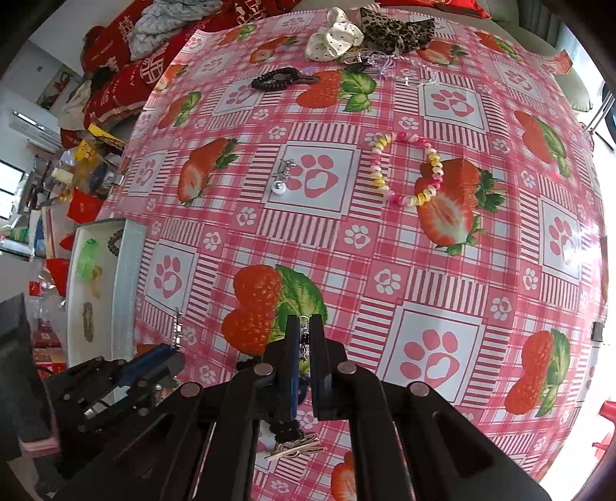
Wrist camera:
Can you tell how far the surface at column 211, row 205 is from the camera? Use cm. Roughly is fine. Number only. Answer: 22
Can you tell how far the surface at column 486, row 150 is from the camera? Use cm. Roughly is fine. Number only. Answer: 15
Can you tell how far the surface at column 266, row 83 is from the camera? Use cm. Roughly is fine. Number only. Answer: 23
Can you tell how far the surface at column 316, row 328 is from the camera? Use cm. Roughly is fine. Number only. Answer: 10
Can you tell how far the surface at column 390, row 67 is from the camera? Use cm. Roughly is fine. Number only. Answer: 19
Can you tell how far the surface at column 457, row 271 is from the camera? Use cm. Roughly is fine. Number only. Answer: 15
